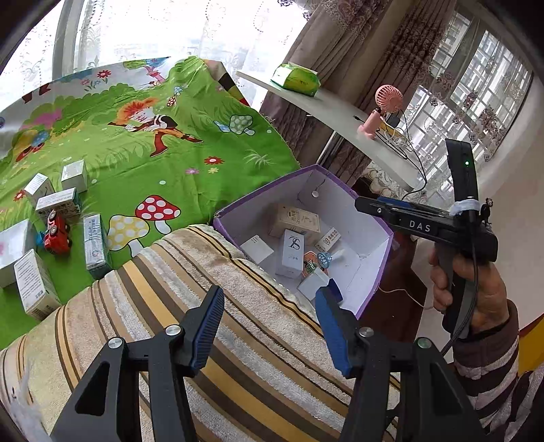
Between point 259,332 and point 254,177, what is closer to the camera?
point 259,332

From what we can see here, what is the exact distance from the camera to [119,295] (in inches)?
4.88

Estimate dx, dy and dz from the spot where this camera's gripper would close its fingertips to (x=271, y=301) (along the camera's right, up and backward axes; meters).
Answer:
(0.003, -0.018, -0.030)

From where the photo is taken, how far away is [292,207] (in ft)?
1.409

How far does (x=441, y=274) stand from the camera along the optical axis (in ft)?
0.564

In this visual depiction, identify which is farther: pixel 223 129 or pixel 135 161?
pixel 223 129

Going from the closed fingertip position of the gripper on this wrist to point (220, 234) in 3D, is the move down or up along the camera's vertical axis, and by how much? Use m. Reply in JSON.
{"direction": "up", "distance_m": 0.035}

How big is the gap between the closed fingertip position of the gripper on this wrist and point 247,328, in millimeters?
32

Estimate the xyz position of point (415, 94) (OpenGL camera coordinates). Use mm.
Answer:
(1064, 1018, -976)

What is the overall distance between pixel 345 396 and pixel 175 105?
582mm

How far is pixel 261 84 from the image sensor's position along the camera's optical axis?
1.753 ft

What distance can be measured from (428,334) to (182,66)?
1.653 metres

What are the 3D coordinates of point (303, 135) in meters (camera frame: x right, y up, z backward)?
(0.222, 0.628, -1.209)

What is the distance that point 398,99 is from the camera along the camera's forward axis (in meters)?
0.422

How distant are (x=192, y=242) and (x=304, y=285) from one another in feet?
0.746

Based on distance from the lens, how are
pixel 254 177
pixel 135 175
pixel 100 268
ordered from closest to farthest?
pixel 100 268 < pixel 135 175 < pixel 254 177

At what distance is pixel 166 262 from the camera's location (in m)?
0.161

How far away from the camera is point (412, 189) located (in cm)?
41.7

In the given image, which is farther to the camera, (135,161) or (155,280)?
(135,161)

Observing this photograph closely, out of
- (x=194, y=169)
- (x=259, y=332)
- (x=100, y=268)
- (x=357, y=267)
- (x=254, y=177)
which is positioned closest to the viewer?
(x=259, y=332)

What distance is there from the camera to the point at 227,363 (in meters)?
0.108

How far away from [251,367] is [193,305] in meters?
0.057

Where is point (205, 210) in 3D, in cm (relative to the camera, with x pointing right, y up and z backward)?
(-8.7, 3.3, -28.2)

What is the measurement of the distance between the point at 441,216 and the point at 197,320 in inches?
8.54

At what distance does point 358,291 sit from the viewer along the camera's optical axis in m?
0.353

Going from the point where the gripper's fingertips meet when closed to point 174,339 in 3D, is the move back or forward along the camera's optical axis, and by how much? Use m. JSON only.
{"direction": "back", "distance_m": 0.061}

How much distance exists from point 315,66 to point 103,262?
1.112 metres
